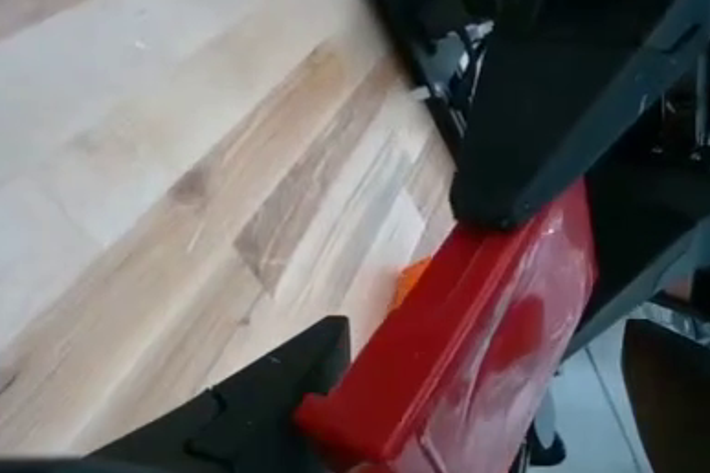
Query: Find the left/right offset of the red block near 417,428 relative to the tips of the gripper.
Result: Left 1.2cm
